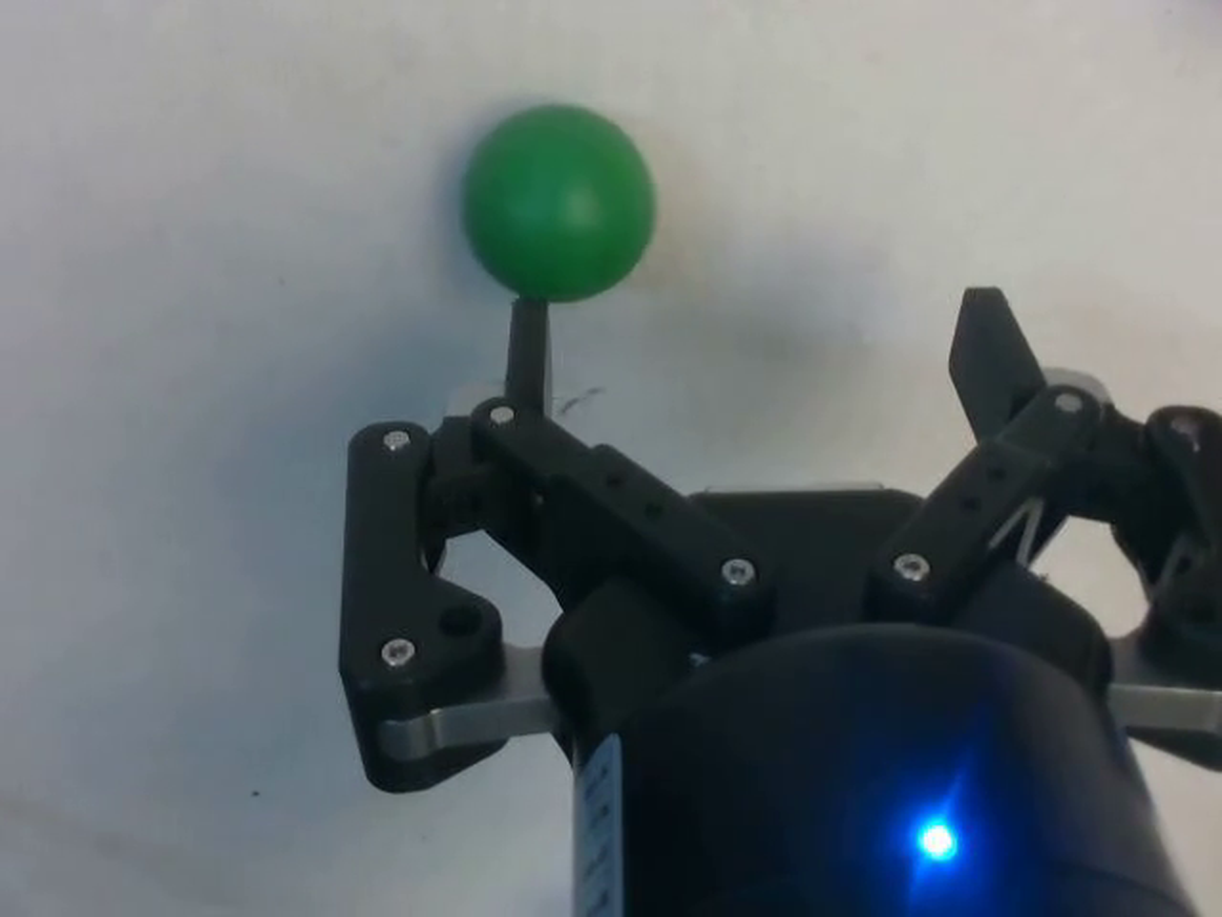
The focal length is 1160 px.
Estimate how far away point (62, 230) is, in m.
0.295
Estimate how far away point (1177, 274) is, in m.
0.300
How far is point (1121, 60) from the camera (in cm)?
26.7
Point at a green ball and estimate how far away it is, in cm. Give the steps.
Pixel: (558, 186)
Edge pixels: (558, 106), (558, 300)
Apparent size = 300 − 106 = 194 px
Actual size ≈ 4.2 cm
Depth = focal length × actual size / apparent size = 1160 × 4.2 / 194 = 25.1 cm
